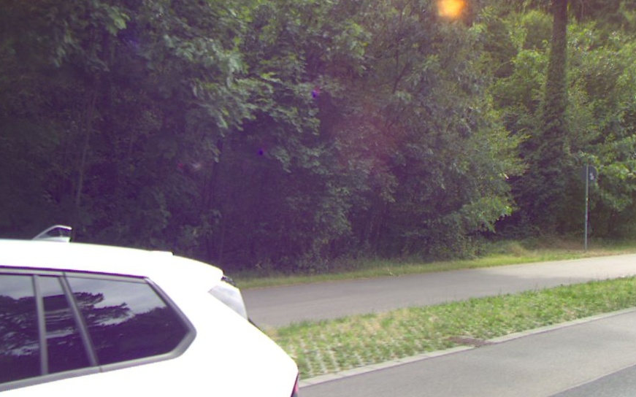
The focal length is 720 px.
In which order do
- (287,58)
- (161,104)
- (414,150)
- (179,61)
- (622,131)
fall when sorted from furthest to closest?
(622,131) > (414,150) > (287,58) > (179,61) > (161,104)

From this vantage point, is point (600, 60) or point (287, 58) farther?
point (600, 60)

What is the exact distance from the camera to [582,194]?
1222 inches

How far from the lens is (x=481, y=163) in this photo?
2215 centimetres

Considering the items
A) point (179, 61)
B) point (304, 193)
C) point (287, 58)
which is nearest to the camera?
point (179, 61)

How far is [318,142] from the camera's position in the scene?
16.2 metres

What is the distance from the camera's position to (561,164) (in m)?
29.8

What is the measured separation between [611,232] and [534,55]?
28.8ft

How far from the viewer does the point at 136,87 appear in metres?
13.1

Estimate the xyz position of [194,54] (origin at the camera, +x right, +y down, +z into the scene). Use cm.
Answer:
(-202, -226, 1166)

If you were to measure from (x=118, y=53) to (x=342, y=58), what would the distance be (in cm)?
721

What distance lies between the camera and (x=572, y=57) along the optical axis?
36.7 meters

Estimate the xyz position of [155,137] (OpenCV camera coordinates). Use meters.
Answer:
(-2.83, -1.03, 12.40)

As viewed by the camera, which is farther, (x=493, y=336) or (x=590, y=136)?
(x=590, y=136)

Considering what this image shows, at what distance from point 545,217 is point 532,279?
1395cm

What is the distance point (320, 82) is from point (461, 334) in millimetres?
7662

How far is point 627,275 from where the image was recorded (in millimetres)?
18141

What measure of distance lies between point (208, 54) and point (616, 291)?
8.86m

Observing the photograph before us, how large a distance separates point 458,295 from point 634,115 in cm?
2586

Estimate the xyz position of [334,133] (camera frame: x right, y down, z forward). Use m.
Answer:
(0.31, -1.41, 16.85)

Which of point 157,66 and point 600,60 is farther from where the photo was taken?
point 600,60

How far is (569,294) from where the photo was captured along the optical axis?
1396 cm

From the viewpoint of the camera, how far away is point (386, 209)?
22146 millimetres
